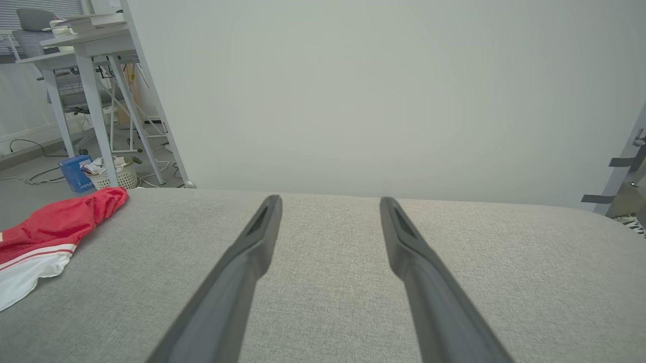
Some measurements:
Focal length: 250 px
> Depth of the point at (242, 53) from the viewer? Tell me briefly.
About 61.9 centimeters.
> Depth of the point at (116, 277) from the viewer? Tell me briefly.
About 32.1 centimeters.
> Depth of the point at (52, 193) from the viewer? Tell me briefly.
About 148.0 centimeters.
> Depth of the point at (311, 138) from the viewer? Tell me briefly.
About 67.3 centimeters.
> Depth of the point at (371, 48) from the viewer? Tell me briefly.
About 53.9 centimeters.
> Depth of the point at (146, 319) from the viewer? Tell me briefly.
About 26.4 centimeters.
> What's the depth of the point at (219, 181) in this frame? Tell me briefly.
Looks like 84.0 centimeters.
